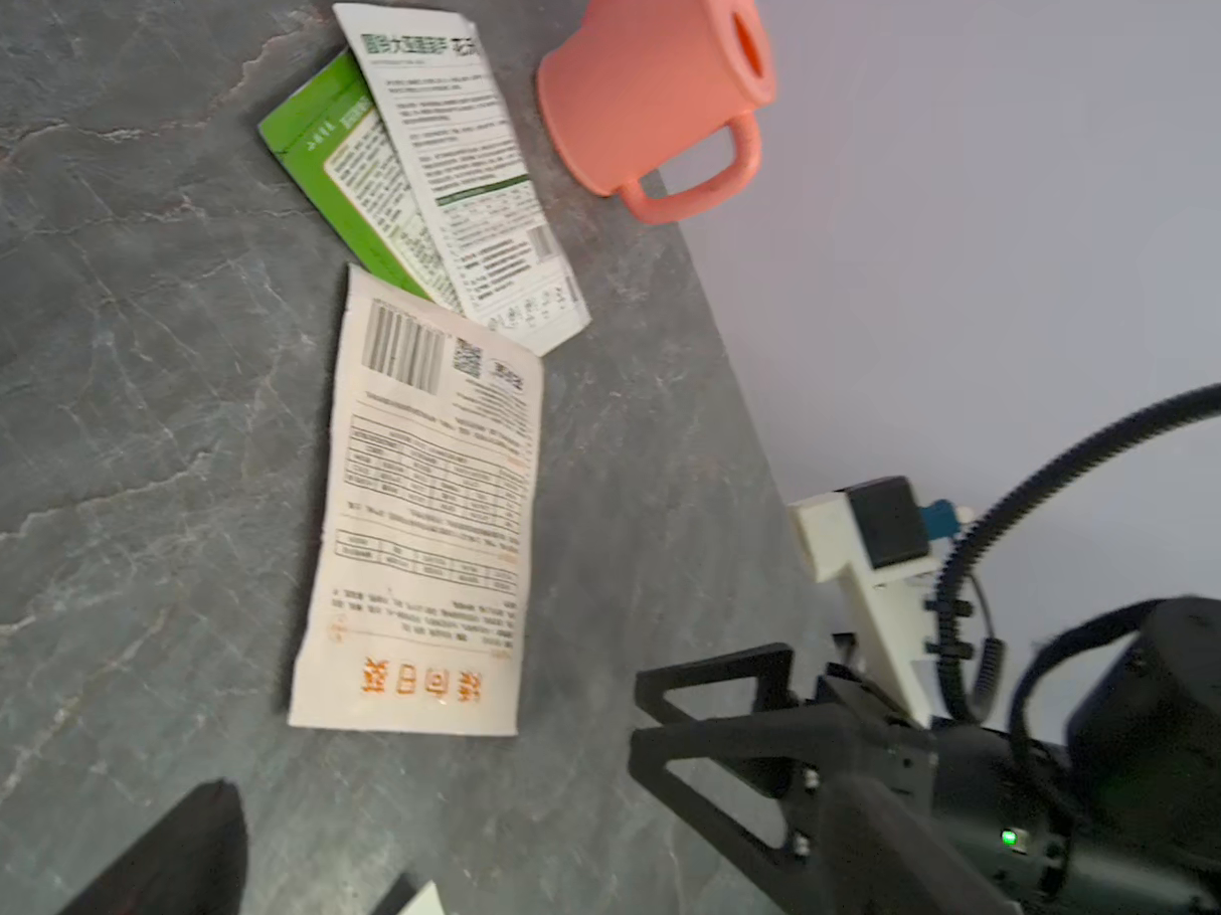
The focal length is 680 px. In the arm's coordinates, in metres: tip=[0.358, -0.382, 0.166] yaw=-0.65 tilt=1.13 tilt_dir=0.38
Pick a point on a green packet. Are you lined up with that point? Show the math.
Green packet: at (308, 141)
Spot straight below the gripper: (130, 792)
Gap right in the picture ≈ 0.015 m
Gap up in the picture ≈ 0.225 m
Picture right, in the arm's axes = (cos(yaw), sin(yaw)) = (cos(-0.65), sin(-0.65)) = (0.796, -0.605)
Picture up, in the arm's axes = (-sin(yaw), cos(yaw)) = (0.605, 0.796)
Move = gap right × picture right + gap up × picture up = 0.015 × (0.796, -0.605) + 0.225 × (0.605, 0.796) = (0.148, 0.170) m
New position = tip + move = (0.358, -0.382) + (0.148, 0.170) = (0.506, -0.212) m
Distance to move = √(0.148² + 0.170²) = 0.225 m
Lined up (within 0.02 m)? 0.225 ≥ 0.02, so no
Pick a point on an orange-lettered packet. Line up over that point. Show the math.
Orange-lettered packet: at (421, 513)
Spot straight below the gripper: (130, 792)
Gap right in the picture ≈ 0.093 m
Gap up in the picture ≈ 0.096 m
Picture right, in the arm's axes = (cos(yaw), sin(yaw)) = (cos(-0.65), sin(-0.65)) = (0.796, -0.605)
Picture up, in the arm's axes = (-sin(yaw), cos(yaw)) = (0.605, 0.796)
Move = gap right × picture right + gap up × picture up = 0.093 × (0.796, -0.605) + 0.096 × (0.605, 0.796) = (0.132, 0.020) m
New position = tip + move = (0.358, -0.382) + (0.132, 0.020) = (0.490, -0.362) m
Distance to move = √(0.132² + 0.020²) = 0.134 m
Already lined up (within 0.02 m)? 0.134 ≥ 0.02, so no
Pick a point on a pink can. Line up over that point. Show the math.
Pink can: at (657, 72)
Spot straight below the gripper: (130, 792)
Gap right in the picture ≈ 0.178 m
Gap up in the picture ≈ 0.345 m
Picture right, in the arm's axes = (cos(yaw), sin(yaw)) = (cos(-0.65), sin(-0.65)) = (0.796, -0.605)
Picture up, in the arm's axes = (-sin(yaw), cos(yaw)) = (0.605, 0.796)
Move = gap right × picture right + gap up × picture up = 0.178 × (0.796, -0.605) + 0.345 × (0.605, 0.796) = (0.350, 0.167) m
New position = tip + move = (0.358, -0.382) + (0.350, 0.167) = (0.708, -0.215) m
Distance to move = √(0.350² + 0.167²) = 0.388 m
Already lined up (within 0.02 m)? 0.388 ≥ 0.02, so no
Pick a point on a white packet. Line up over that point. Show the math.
White packet: at (467, 156)
Spot straight below the gripper: (130, 792)
Gap right in the picture ≈ 0.097 m
Gap up in the picture ≈ 0.274 m
Picture right, in the arm's axes = (cos(yaw), sin(yaw)) = (cos(-0.65), sin(-0.65)) = (0.796, -0.605)
Picture up, in the arm's axes = (-sin(yaw), cos(yaw)) = (0.605, 0.796)
Move = gap right × picture right + gap up × picture up = 0.097 × (0.796, -0.605) + 0.274 × (0.605, 0.796) = (0.243, 0.159) m
New position = tip + move = (0.358, -0.382) + (0.243, 0.159) = (0.601, -0.223) m
Distance to move = √(0.243² + 0.159²) = 0.290 m
Already lined up (within 0.02 m)? 0.290 ≥ 0.02, so no
